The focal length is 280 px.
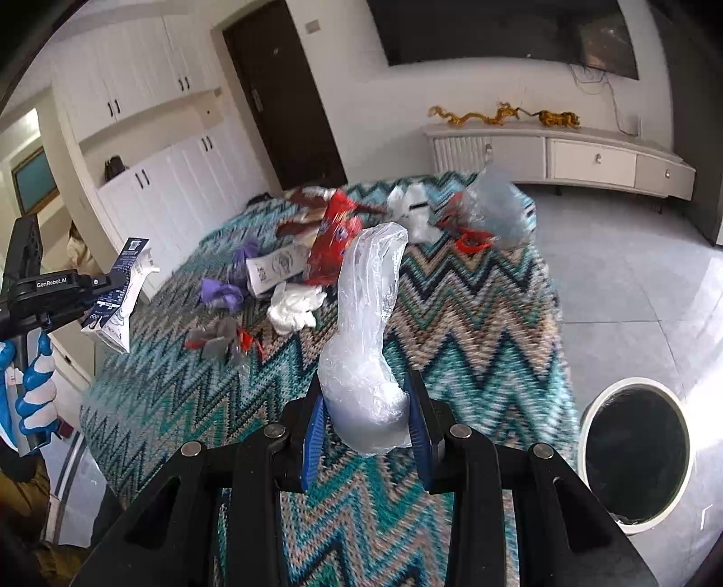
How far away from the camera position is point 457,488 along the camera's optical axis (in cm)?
6.1

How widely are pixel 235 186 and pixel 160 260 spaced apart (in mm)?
1028

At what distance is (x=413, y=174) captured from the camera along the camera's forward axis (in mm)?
1606

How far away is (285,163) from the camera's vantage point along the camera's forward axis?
2419mm

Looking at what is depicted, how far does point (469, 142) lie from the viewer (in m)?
1.119

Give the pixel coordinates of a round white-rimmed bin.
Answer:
[637, 452]

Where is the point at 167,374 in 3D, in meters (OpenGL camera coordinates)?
(-0.229, -0.077, -0.254)

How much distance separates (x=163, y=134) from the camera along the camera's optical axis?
1.543 metres

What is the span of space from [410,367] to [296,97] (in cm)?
261.2

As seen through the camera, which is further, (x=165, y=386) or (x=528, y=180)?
(x=528, y=180)

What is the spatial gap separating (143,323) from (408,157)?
1639 mm

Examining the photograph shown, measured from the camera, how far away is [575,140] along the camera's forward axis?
35.63 inches

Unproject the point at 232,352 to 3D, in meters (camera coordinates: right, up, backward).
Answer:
(-0.131, -0.044, -0.249)

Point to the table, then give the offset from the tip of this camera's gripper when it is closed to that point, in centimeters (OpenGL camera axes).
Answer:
(475, 316), offset (8.3, 2.9, -7.8)

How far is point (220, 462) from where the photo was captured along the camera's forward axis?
6.5 centimetres

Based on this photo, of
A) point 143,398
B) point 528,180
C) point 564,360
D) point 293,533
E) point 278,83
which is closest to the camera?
point 293,533

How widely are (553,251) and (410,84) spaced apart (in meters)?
1.172

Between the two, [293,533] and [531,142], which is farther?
[531,142]

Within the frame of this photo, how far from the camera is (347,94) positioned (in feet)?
4.361

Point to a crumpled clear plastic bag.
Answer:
(366, 343)
